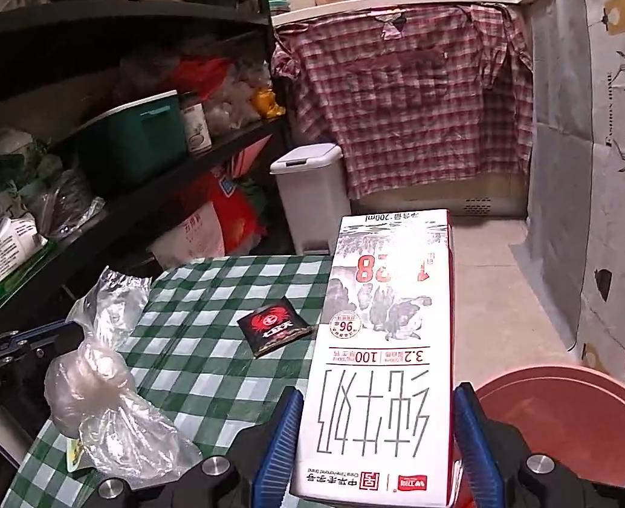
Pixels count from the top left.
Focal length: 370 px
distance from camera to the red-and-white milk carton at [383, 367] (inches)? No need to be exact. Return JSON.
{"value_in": 4}
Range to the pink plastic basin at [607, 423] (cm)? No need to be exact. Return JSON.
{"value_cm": 28}
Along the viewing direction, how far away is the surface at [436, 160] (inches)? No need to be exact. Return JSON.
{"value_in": 46}
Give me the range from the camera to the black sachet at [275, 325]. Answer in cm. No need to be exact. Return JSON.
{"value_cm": 44}
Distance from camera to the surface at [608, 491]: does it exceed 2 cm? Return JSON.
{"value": true}
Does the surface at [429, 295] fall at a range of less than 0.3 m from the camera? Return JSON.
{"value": true}
